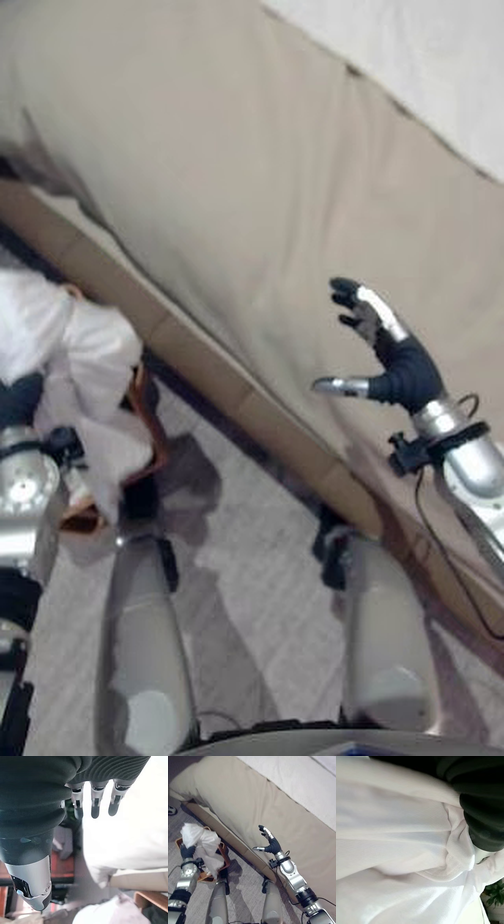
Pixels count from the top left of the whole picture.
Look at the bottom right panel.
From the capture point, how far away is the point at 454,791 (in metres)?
0.07

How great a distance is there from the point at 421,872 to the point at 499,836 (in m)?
0.07

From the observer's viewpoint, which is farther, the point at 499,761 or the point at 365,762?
the point at 365,762

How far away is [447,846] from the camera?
3.32 inches

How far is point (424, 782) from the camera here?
0.08m

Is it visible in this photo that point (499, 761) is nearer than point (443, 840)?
Yes

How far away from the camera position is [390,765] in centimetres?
7.8

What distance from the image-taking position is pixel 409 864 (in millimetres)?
88

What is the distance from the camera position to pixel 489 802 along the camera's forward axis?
0.06 meters

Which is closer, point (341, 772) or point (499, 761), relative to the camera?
point (499, 761)

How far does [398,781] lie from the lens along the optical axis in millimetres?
81

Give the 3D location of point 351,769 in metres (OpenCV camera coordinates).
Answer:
(-0.046, -0.047, 0.082)

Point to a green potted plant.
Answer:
(496, 891)

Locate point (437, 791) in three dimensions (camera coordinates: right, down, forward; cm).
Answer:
(1.2, -3.2, 7.3)

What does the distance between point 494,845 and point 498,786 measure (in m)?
0.04

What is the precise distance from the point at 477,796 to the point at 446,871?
0.06 metres

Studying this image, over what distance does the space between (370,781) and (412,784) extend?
0.03 m

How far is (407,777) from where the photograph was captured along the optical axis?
7.9cm
